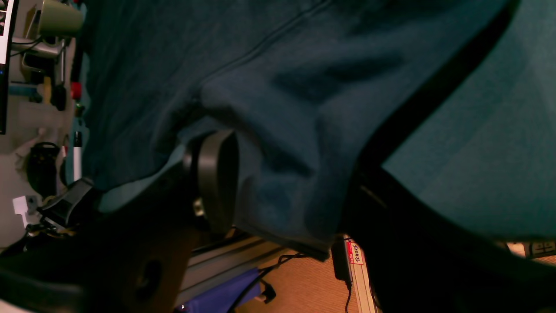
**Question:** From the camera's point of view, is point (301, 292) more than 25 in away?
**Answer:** yes

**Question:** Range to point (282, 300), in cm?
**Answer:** roughly 119.9 cm

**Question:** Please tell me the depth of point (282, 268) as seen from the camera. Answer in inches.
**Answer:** roughly 46.2 in

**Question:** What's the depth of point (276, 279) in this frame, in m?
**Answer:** roughly 1.213 m

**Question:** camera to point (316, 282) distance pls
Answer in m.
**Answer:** roughly 1.047 m

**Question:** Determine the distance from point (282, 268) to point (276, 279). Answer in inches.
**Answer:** roughly 3.5 in

